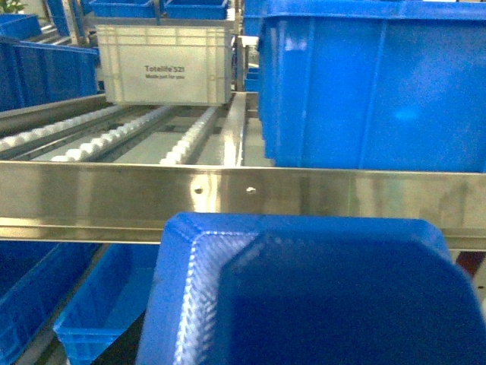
[INFO] length of the pale grey crate at (167,65): 15 inches
[INFO] the pale grey crate at (167,65)_width: 8 inches
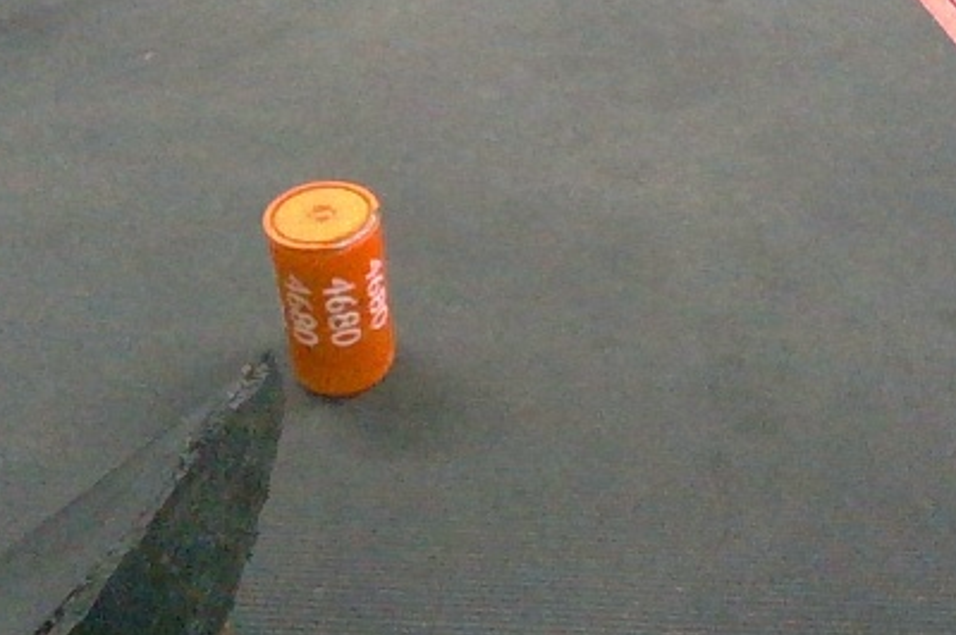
[INFO] length of the orange cap at (331,287): 4 inches
